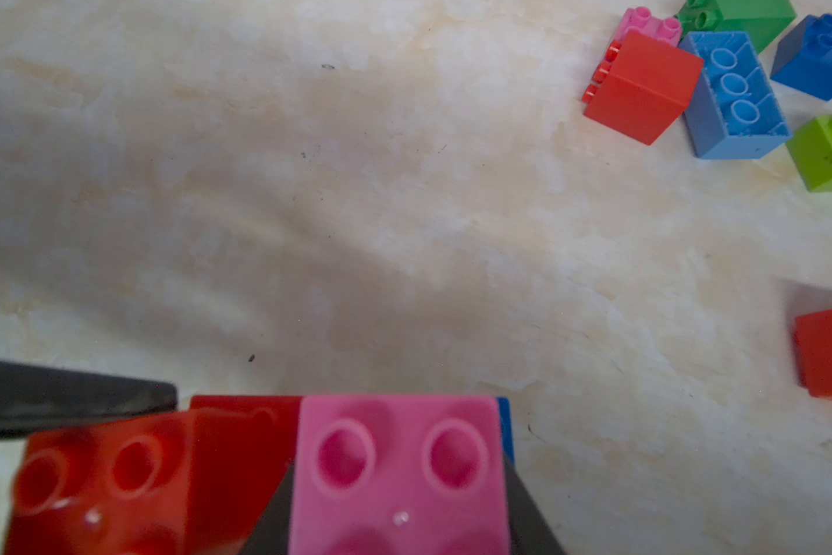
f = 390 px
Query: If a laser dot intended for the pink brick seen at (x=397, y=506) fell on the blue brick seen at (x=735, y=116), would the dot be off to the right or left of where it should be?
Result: right
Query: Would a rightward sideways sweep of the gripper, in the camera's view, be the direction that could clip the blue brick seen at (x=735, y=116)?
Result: yes
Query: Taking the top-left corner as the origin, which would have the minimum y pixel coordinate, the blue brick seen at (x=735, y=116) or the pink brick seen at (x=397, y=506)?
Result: the blue brick
